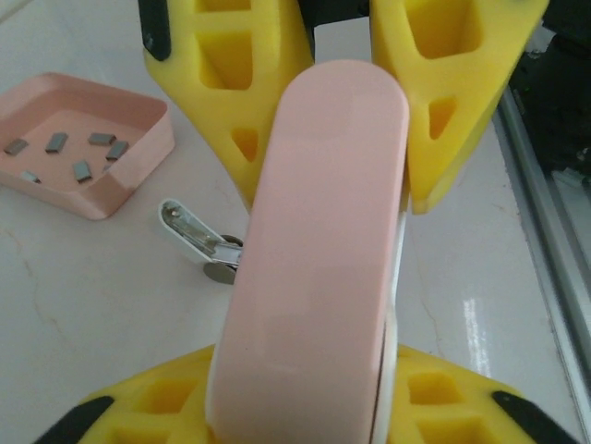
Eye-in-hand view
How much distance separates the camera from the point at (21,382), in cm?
23.5
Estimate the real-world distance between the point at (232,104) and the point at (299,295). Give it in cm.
3.6
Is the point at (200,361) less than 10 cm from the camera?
Yes.
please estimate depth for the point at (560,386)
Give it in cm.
22.2
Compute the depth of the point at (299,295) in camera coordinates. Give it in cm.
5.3
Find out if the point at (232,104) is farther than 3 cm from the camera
Yes.
